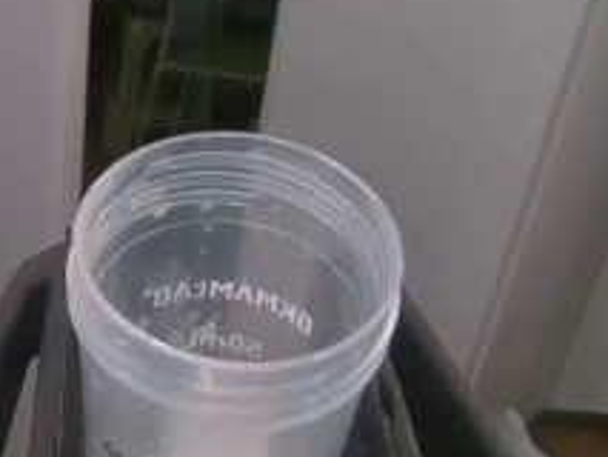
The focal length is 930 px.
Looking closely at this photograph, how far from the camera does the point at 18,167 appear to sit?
0.891m

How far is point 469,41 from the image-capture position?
127.1cm

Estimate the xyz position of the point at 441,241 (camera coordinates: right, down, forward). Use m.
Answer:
(0.187, 0.022, 1.389)

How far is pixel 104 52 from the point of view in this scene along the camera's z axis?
8.933 feet

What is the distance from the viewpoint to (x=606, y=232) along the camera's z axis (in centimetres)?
171.5

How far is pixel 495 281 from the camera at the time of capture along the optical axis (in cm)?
142.1

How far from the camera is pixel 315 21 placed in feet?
4.055

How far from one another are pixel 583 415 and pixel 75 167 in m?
1.345

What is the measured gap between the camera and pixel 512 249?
1.401 m

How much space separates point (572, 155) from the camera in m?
1.402

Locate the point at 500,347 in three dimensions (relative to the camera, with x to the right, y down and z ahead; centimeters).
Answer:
(29.7, 18.8, 151.2)

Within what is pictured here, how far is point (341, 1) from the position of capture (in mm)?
1228

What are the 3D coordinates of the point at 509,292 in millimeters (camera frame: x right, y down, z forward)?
(291, 98, 1434)

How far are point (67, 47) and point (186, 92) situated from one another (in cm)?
170.3

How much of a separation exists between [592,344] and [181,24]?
4.974 feet
